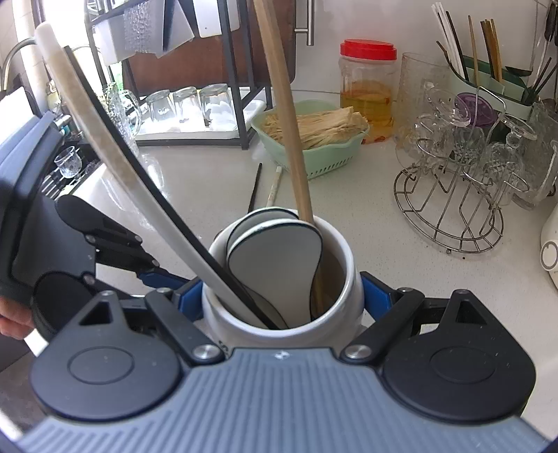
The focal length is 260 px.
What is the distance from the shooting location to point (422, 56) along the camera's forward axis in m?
0.342

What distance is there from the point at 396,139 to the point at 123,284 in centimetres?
45.6

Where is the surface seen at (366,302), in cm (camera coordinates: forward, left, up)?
(10.8, -3.8, -3.9)

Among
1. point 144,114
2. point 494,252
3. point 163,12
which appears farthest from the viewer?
point 144,114

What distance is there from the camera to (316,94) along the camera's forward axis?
0.477 meters

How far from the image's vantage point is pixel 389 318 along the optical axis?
0.071 m

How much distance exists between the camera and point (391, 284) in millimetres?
229

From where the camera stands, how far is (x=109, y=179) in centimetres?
39.7

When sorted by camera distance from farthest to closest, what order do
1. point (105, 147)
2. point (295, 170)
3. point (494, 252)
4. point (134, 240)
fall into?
point (494, 252) > point (134, 240) > point (295, 170) > point (105, 147)

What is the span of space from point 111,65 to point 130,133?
156 mm

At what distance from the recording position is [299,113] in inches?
15.12

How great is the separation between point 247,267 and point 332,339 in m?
0.044

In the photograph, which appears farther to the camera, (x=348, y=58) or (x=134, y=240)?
(x=348, y=58)

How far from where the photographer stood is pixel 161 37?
307 mm

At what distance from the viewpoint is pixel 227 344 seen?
9.2 cm

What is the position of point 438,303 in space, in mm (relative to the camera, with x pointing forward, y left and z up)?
(82, -60, -34)

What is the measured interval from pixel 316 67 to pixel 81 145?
0.665 m

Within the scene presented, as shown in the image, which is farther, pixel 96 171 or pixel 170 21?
pixel 96 171

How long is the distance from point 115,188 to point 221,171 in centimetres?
19.5

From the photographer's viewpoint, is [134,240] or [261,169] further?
[261,169]

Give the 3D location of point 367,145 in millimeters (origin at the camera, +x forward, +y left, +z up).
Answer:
(397, -140, 115)

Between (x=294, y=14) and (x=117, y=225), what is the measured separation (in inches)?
15.64

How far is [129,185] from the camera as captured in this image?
2.72 inches
